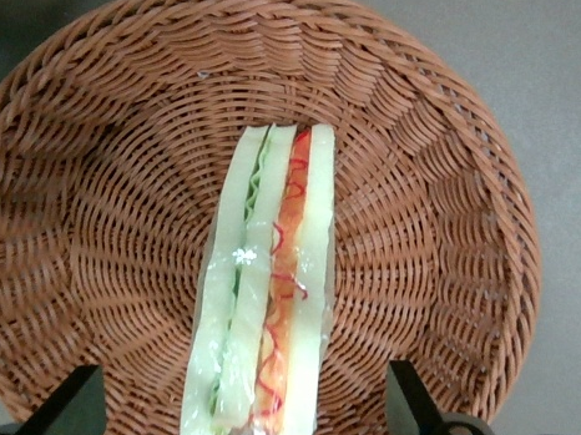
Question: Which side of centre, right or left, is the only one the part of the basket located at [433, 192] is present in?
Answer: right

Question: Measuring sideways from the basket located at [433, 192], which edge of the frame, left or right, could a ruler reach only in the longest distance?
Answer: left

